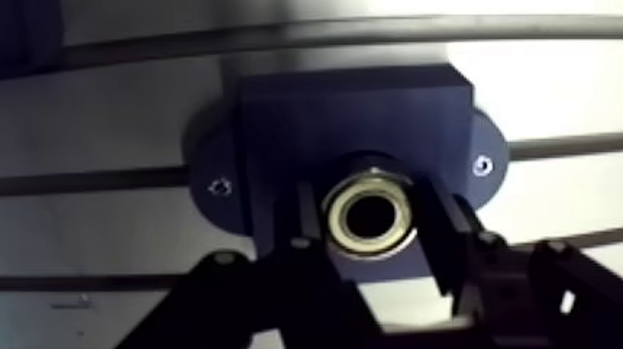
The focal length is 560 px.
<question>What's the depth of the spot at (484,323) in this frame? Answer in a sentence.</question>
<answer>The spot at (484,323) sits about 10.3 centimeters away.</answer>
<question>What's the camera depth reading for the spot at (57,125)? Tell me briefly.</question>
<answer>Around 19.1 centimeters.</answer>
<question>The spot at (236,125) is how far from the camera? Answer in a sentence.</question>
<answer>I'd estimate 18.4 centimeters.</answer>
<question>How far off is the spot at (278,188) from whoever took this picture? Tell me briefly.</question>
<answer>Looks like 18.5 centimeters.</answer>
